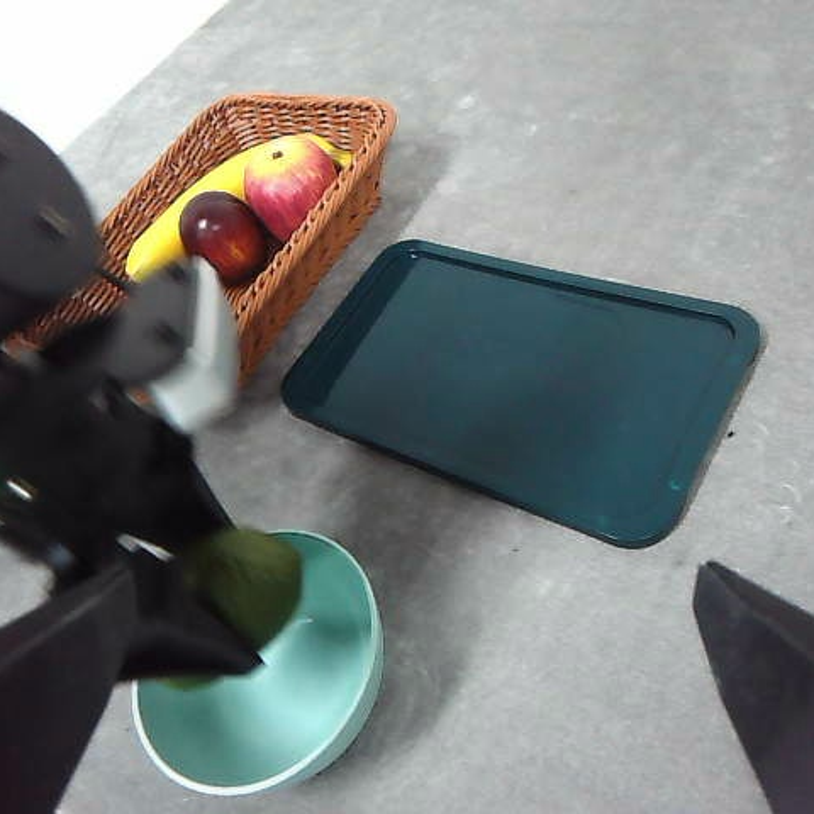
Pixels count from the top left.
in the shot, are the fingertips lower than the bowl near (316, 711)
No
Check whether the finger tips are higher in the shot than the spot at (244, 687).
Yes
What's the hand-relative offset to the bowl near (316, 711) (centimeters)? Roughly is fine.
Left by 5 cm; down by 20 cm; forward by 19 cm
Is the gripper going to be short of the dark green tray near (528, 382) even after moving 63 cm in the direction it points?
No
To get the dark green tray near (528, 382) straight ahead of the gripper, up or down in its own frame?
Down
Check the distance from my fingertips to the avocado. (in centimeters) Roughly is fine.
Approx. 19 cm
